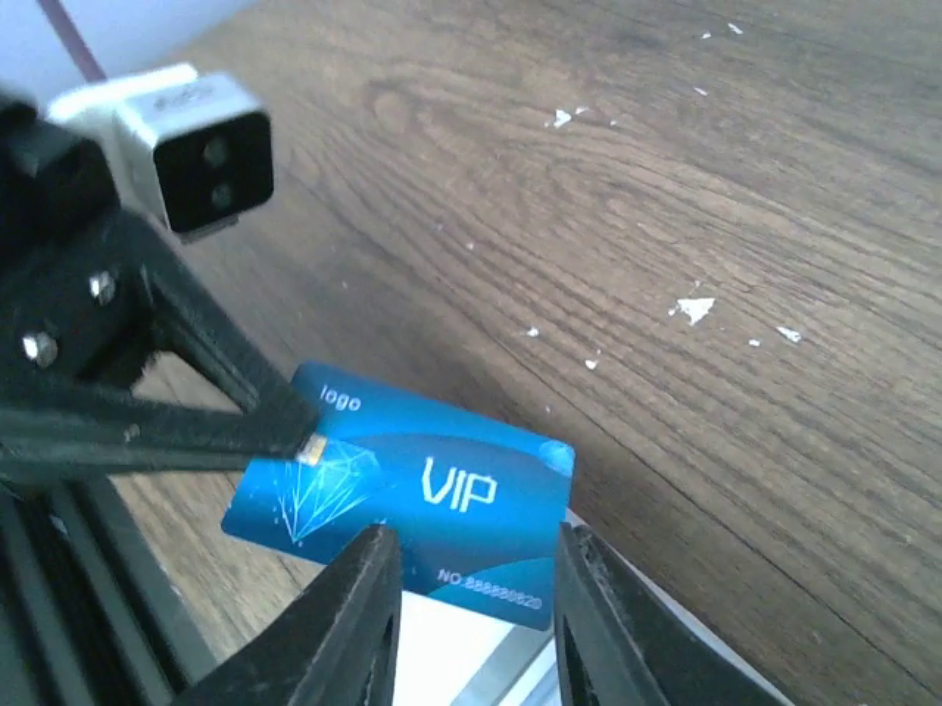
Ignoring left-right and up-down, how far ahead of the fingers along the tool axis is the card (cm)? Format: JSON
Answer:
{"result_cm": 5.0}
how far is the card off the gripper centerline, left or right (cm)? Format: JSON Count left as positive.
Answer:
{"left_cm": 0.2}
